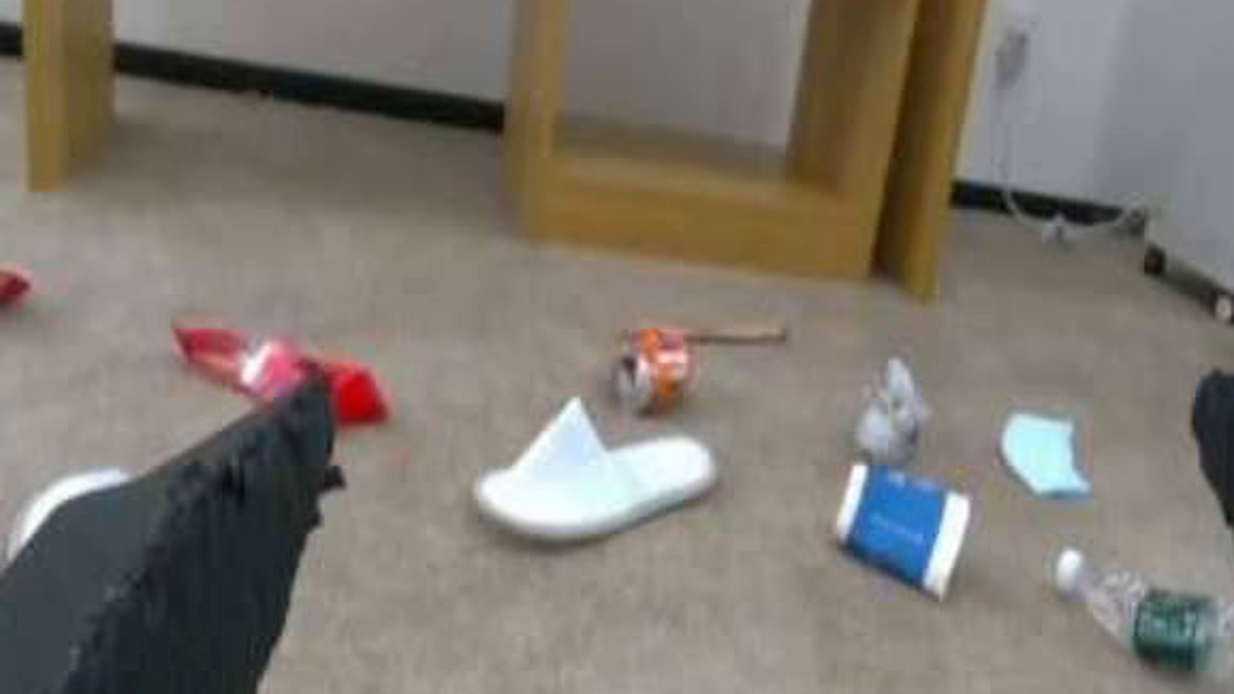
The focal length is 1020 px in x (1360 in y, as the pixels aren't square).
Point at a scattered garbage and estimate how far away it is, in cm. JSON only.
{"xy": [899, 524], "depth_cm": 97.4}
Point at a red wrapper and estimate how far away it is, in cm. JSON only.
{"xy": [246, 368], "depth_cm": 101.7}
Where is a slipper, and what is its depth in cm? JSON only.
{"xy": [573, 492], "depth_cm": 92.8}
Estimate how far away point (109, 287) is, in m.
1.156
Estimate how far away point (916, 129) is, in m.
1.725
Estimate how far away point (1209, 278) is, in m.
2.114
